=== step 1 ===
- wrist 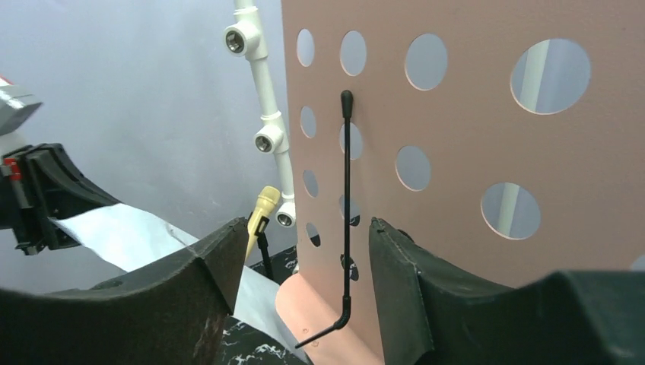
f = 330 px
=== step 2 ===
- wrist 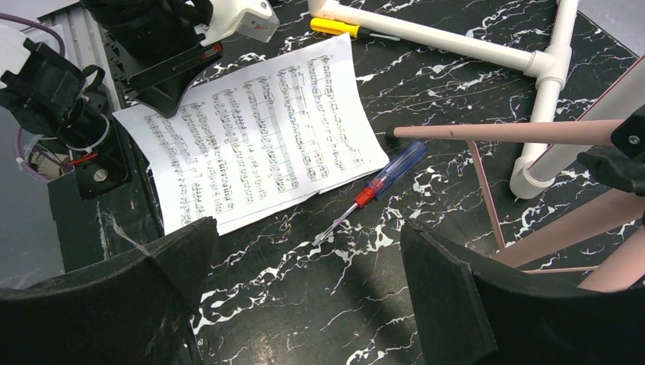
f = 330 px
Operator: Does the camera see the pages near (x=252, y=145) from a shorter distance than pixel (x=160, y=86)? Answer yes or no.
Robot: No.
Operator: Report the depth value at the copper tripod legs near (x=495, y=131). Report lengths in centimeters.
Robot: 25 centimetres.
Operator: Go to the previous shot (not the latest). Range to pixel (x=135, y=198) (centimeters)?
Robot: 72 centimetres.
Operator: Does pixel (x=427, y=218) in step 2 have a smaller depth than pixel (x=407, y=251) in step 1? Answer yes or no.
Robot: No.
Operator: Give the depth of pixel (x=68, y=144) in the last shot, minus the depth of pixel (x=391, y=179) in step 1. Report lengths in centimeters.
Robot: 28 centimetres.
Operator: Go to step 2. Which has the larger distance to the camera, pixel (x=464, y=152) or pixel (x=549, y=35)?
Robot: Pixel (x=549, y=35).
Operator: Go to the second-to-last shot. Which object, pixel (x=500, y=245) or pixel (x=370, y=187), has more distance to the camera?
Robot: Pixel (x=370, y=187).
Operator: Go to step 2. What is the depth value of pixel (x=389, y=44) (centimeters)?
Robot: 52 centimetres.
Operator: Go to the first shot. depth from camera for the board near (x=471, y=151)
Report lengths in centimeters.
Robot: 12 centimetres.
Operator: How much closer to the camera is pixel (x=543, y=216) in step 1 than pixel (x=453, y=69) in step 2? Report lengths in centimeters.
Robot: 39 centimetres.
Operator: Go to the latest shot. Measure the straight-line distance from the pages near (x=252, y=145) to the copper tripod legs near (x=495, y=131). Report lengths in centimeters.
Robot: 31 centimetres.
